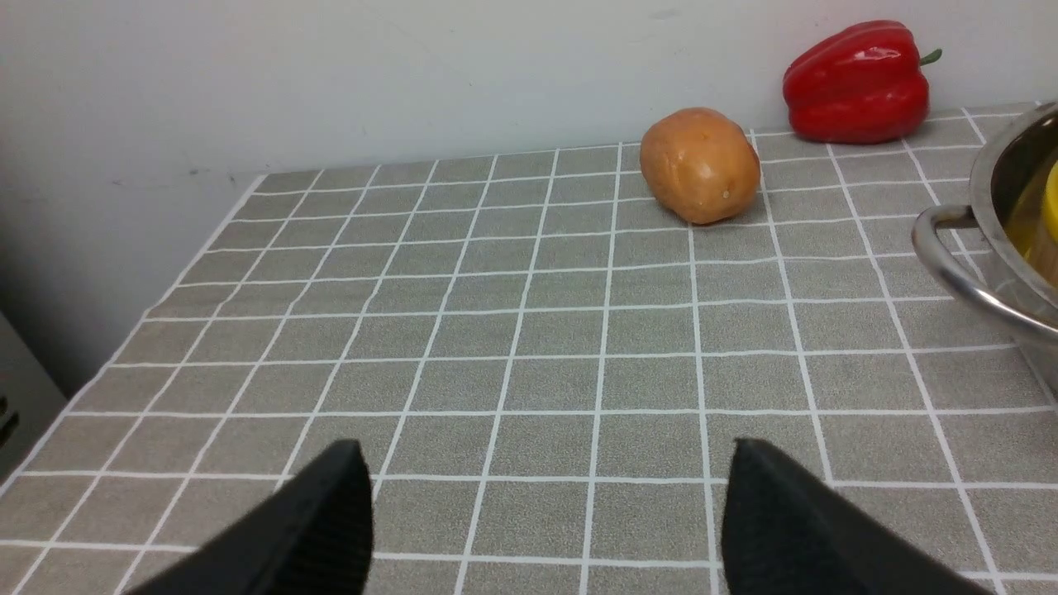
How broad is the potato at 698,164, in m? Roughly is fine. 0.06 m or so.
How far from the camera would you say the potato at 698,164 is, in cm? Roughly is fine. About 43 cm from the camera.
